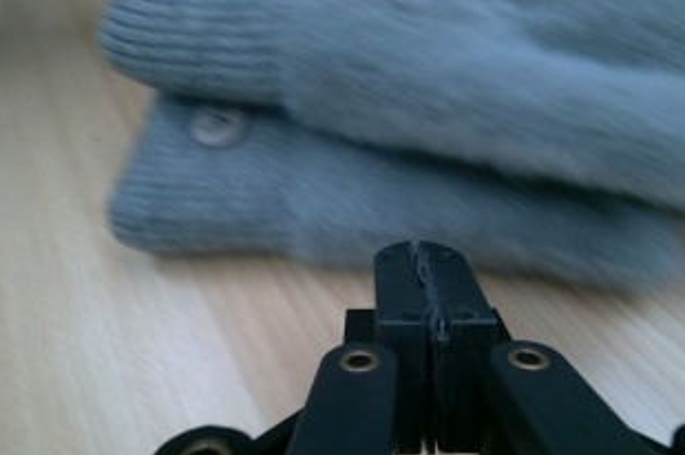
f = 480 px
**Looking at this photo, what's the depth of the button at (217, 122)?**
I'd estimate 155mm.

